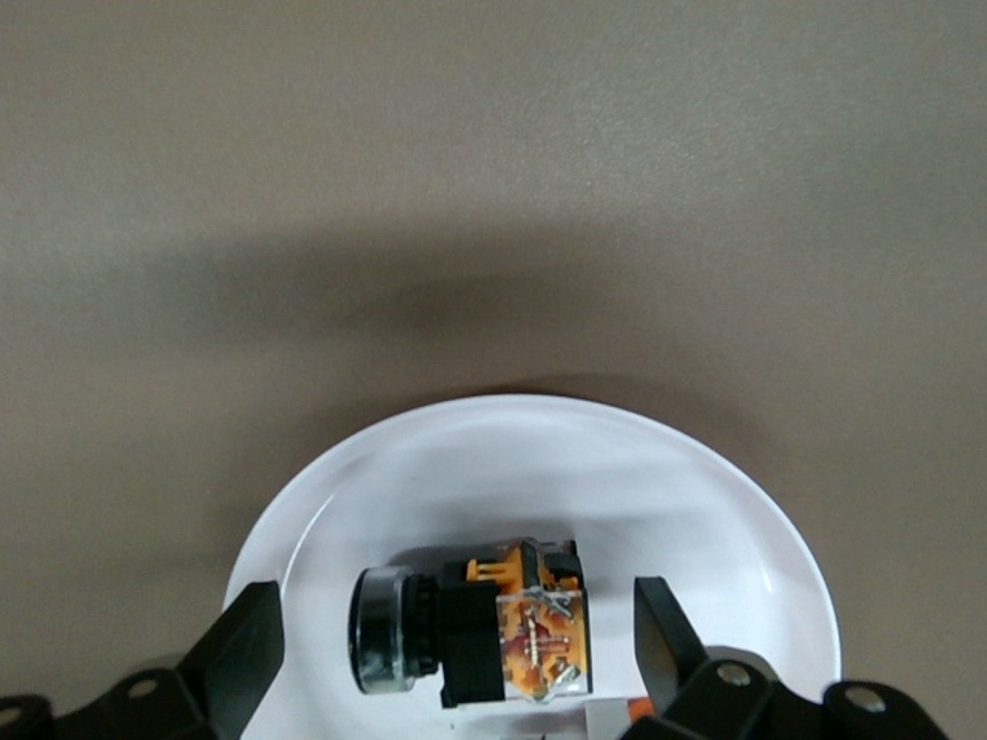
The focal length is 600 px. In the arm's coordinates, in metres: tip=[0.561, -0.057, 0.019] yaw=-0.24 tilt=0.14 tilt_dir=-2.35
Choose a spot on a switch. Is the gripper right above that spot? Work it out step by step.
Switch: at (481, 629)
Spot straight below the gripper: (458, 587)
Offset right in the image ≈ 0.007 m
Offset up in the image ≈ -0.009 m
Image right, in the arm's axes = (cos(yaw), sin(yaw)) = (cos(-0.24), sin(-0.24)) = (0.971, -0.238)
Image up, in the arm's axes = (-sin(yaw), cos(yaw)) = (0.238, 0.971)
Move = offset right · image right + offset up · image up = 0.007 · (0.971, -0.238) + (-0.009) · (0.238, 0.971) = (0.005, -0.010) m
New position = tip + move = (0.561, -0.057) + (0.005, -0.010) = (0.566, -0.067) m
Length of the move = √(0.005² + (-0.010)²) = 0.011 m
Lined up (within 0.02 m)? 0.011 < 0.02, so yes
